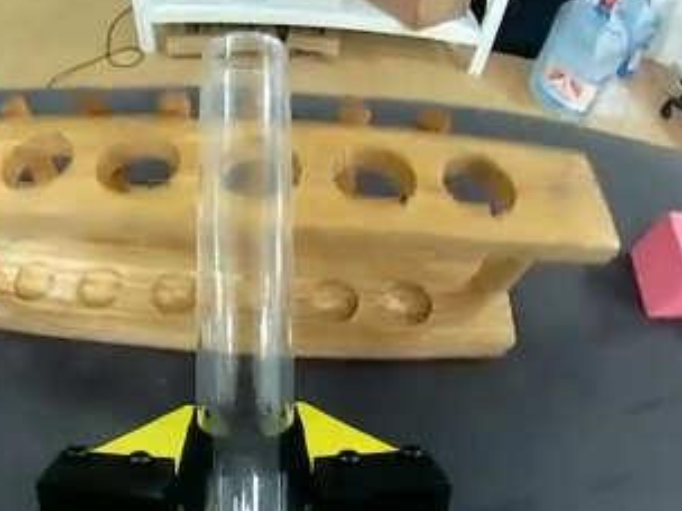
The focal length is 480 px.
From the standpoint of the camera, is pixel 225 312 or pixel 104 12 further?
pixel 104 12

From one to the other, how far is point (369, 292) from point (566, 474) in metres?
0.119

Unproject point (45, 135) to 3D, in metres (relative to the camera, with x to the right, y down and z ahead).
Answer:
(-0.082, -0.034, 0.111)

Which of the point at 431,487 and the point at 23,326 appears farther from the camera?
the point at 23,326

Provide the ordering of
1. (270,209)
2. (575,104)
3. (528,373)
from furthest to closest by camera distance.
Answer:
1. (575,104)
2. (528,373)
3. (270,209)

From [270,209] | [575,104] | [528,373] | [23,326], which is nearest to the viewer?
[270,209]

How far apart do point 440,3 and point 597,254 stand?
1.447 m

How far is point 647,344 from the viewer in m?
0.210

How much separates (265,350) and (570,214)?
0.300 ft

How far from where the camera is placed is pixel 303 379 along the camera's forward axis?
0.175 metres

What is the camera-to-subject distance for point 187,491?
79 millimetres

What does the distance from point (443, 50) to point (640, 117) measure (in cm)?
88.3

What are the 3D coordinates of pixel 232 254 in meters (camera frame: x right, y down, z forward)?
(-0.022, 0.000, 0.094)

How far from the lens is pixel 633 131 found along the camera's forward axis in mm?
1537

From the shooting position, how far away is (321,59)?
1.449m

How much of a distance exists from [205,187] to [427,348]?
118 mm

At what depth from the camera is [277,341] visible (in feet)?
0.312

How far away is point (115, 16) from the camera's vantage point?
150.3 cm

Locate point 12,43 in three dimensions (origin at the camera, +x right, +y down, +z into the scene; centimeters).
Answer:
(-124.9, -83.6, 138.4)

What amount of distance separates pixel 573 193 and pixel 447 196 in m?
0.043

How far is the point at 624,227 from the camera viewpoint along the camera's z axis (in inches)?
9.75

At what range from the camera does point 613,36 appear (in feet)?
3.961

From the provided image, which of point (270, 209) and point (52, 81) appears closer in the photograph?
point (270, 209)
